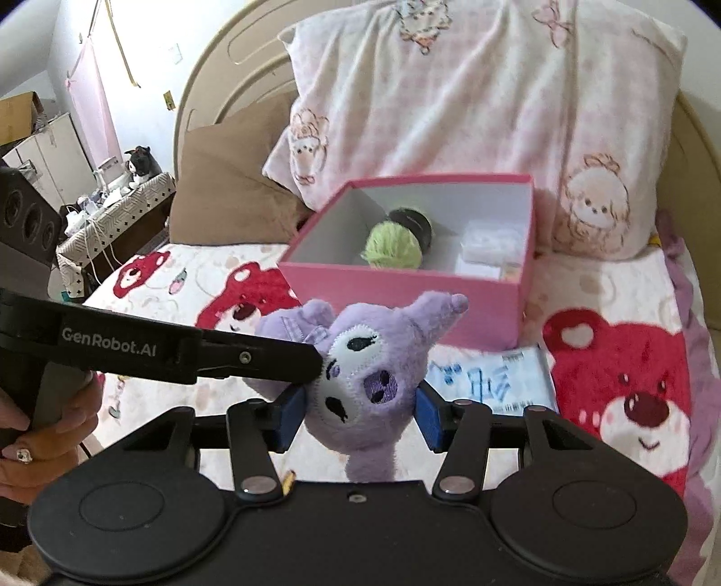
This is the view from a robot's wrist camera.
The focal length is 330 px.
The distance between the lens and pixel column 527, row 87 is 30.6 centimeters.
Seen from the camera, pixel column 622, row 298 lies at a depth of 29.8 centimeters.
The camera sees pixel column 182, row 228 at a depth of 83.1 centimeters.
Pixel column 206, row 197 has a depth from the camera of 74.5 centimeters.
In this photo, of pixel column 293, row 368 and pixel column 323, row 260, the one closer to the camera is pixel column 293, row 368.
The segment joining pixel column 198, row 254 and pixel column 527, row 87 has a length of 78.5 centimeters.
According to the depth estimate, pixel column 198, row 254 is 77.6 centimeters from the camera.
